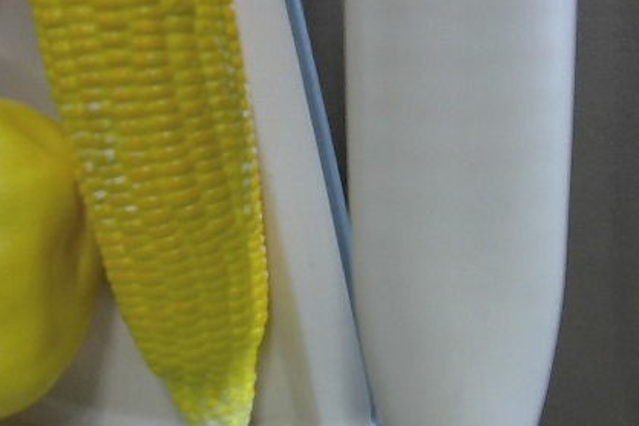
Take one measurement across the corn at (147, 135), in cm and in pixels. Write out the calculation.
Actual size ≈ 4.2 cm
Opposite edges: (77, 151), (250, 113)
Size in pixels = √((250 − 77)² + (151 − 113)²) = 177 px
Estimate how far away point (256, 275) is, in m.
0.20
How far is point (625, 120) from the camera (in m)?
0.22
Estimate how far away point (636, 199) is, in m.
0.22
